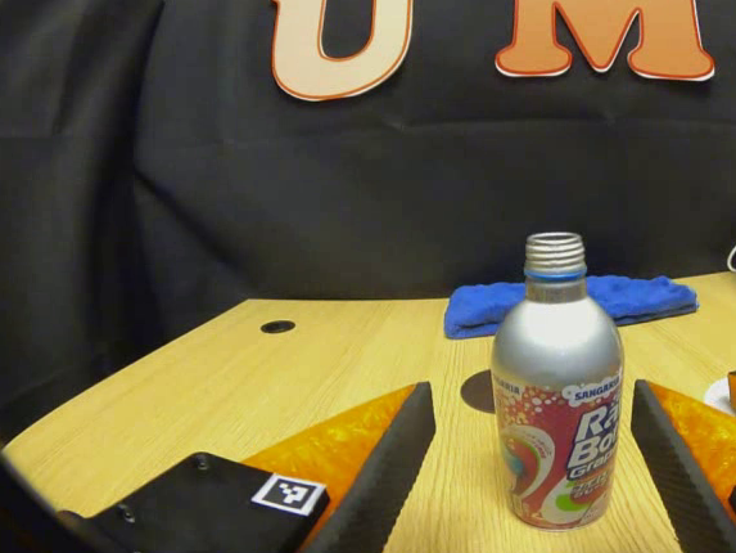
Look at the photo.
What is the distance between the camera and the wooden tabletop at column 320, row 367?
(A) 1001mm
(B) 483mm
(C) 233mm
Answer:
(B) 483mm
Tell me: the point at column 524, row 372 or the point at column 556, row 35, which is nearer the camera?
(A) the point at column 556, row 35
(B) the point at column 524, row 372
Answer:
(B) the point at column 524, row 372
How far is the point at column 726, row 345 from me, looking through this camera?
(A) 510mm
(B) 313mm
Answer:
(B) 313mm
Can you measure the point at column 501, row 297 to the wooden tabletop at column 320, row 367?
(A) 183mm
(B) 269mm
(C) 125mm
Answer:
(B) 269mm
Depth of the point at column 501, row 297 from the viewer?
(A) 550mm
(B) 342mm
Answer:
(A) 550mm
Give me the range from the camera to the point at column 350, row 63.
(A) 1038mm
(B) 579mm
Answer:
(B) 579mm
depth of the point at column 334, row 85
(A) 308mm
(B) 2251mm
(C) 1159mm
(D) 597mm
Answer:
(D) 597mm
